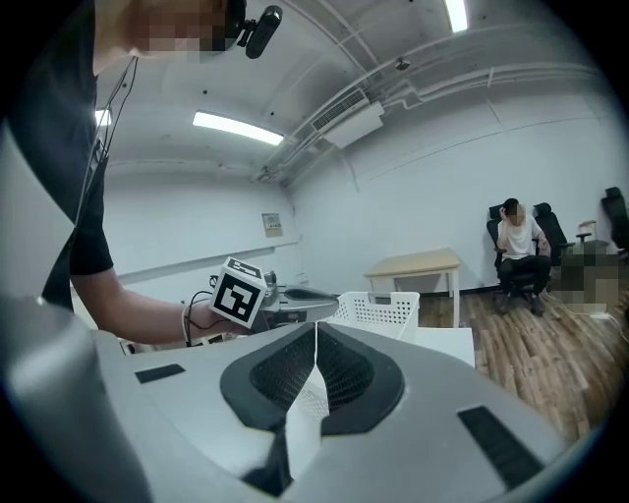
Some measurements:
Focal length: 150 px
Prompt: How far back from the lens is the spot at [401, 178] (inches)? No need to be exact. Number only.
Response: 79

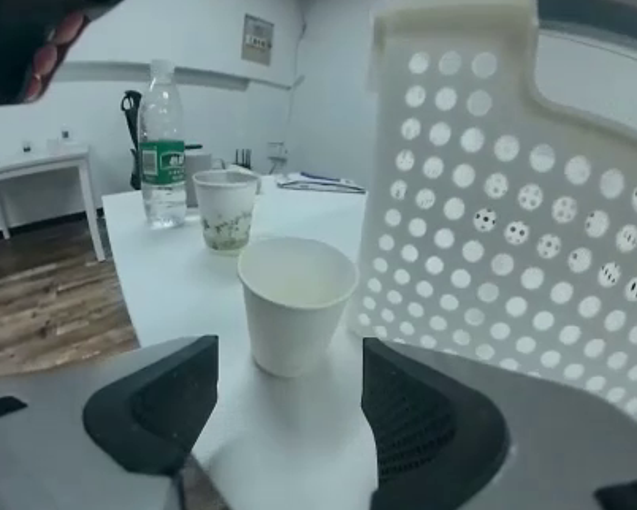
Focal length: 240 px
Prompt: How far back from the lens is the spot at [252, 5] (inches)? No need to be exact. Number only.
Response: 71

